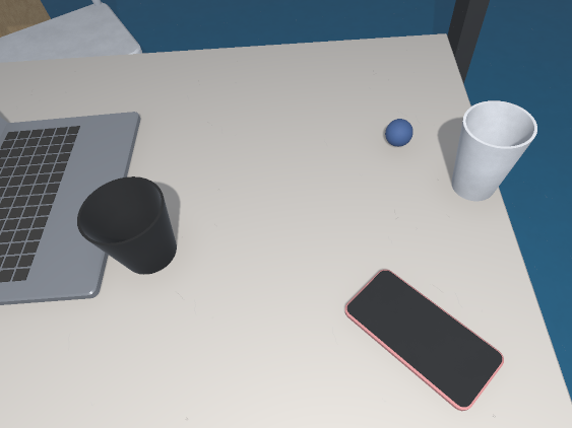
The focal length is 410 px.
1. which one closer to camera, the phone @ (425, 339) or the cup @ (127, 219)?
The phone
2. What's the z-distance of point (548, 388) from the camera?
About 36 cm
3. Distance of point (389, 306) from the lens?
About 42 cm
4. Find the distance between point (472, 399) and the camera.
About 36 cm
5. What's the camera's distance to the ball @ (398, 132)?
About 54 cm
